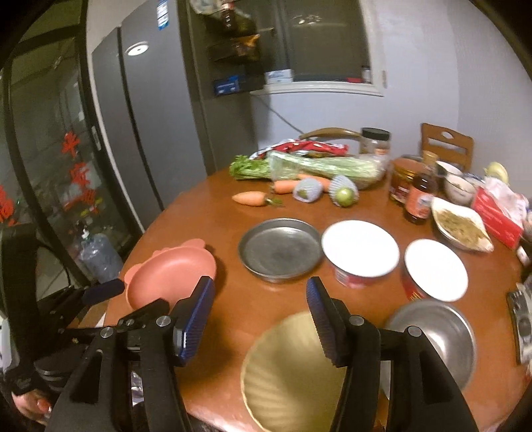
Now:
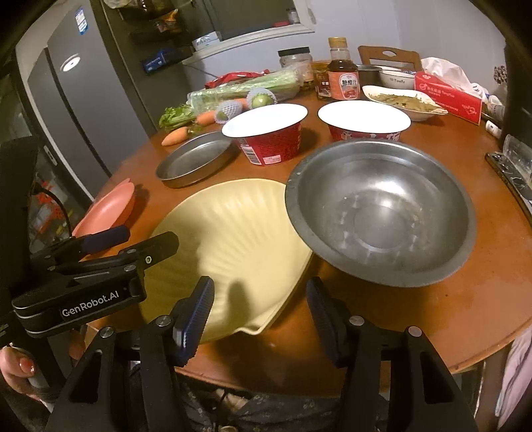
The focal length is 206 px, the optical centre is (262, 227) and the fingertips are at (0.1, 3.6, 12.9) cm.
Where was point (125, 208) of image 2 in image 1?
[200, 280]
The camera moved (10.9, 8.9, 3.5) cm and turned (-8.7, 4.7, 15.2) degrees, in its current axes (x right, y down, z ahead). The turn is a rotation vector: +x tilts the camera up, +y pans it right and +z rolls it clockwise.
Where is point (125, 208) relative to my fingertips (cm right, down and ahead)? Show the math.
Same point in image 1: (200, 280)
Lens distortion: too large to triangulate
Depth ~ 23.4 cm
Right of the camera ~ -18.7 cm
Down from the camera ~ -2.6 cm
From the fingertips = (right, down, depth) - fingertips = (-18.7, -2.6, 23.4) - (0.1, 3.6, 12.9) = (-18.8, -6.2, 10.5) cm
Between the fingers? no
